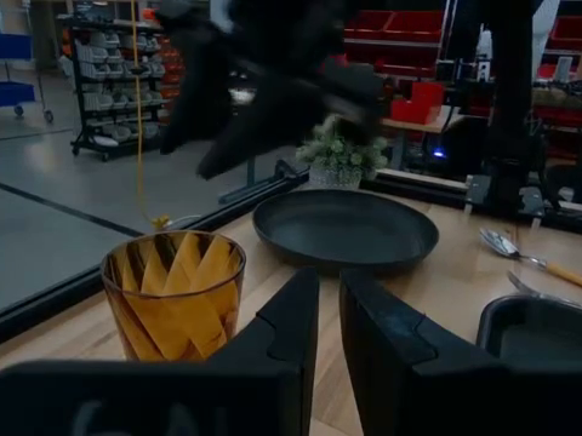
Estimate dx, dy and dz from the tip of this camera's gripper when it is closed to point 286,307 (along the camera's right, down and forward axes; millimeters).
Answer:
(-13, -2, -30)

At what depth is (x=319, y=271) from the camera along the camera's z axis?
0.46 metres

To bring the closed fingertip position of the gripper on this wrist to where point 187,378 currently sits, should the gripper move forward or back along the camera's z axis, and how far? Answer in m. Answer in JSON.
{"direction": "back", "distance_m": 0.075}

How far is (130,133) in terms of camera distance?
156.21 inches

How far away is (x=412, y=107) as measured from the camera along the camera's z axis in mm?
2209

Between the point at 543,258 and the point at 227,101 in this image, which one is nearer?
the point at 227,101

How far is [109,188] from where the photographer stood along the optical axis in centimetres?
320.9

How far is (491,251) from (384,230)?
153 mm

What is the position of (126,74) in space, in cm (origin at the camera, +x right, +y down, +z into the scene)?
(-157.3, -137.5, 378.0)

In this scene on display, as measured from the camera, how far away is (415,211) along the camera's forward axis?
598 millimetres

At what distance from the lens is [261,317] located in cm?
7.3

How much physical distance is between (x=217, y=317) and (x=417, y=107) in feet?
7.23

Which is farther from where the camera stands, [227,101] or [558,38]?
[558,38]

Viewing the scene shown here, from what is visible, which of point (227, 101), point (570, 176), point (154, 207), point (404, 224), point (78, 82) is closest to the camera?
point (227, 101)

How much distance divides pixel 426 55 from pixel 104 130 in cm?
331.5

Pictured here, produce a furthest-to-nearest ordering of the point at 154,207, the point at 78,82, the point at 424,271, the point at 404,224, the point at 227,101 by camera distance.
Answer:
the point at 78,82 → the point at 154,207 → the point at 404,224 → the point at 424,271 → the point at 227,101

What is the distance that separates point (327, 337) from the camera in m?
0.36

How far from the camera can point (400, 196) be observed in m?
0.76

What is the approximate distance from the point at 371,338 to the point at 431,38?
4551 millimetres

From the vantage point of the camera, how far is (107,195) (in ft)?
10.06

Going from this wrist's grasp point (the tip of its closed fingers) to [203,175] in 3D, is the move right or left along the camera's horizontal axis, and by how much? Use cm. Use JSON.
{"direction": "left", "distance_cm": 6.7}

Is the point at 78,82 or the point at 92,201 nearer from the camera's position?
the point at 92,201

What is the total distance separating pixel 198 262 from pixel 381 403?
0.725ft

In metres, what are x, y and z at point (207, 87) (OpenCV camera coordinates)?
(-0.058, -0.091, 0.275)

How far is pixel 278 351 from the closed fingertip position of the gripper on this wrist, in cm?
5.0

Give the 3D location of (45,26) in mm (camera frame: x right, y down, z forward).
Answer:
(-3025, -2367, 4865)
